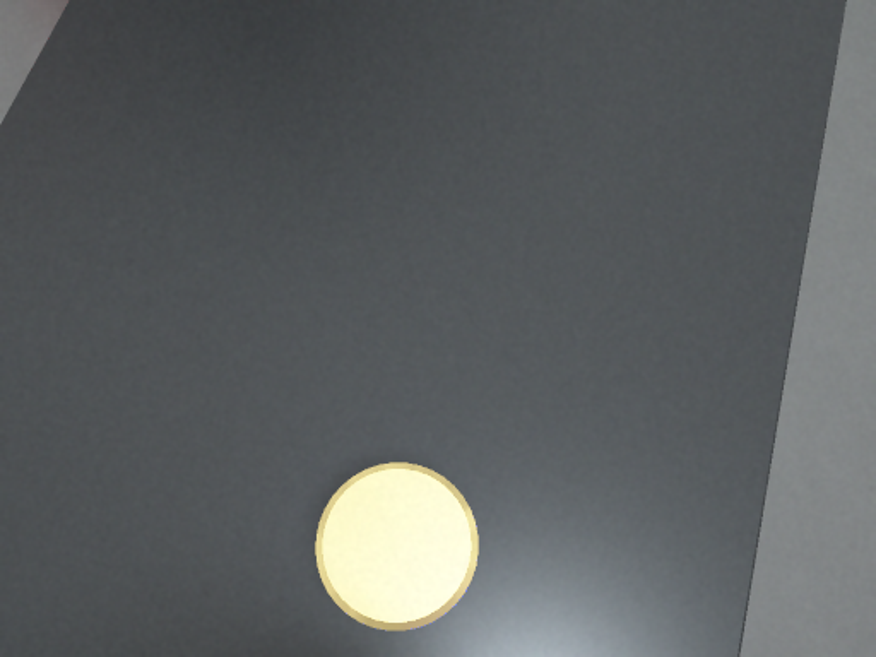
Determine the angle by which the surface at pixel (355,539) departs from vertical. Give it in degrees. 90 deg
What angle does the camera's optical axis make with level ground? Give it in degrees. 71 deg
